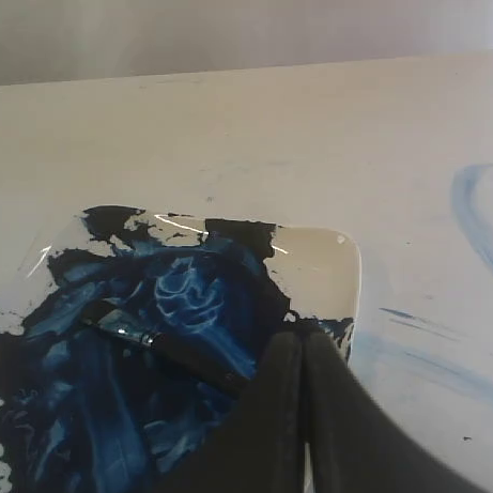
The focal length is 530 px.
Hooking the blue paint seen at <80, 418> and towing it rightward across the picture would take it which way, away from the centre or toward the centre? toward the centre
If the arm must stay on the far side of the brush seen at <170, 344> from the blue paint seen at <80, 418>, which side of the brush seen at <170, 344> should it be on, left or right? right
In the camera's view, would moving the gripper a little to the left bring it sideways nearer to the brush seen at <170, 344>? yes
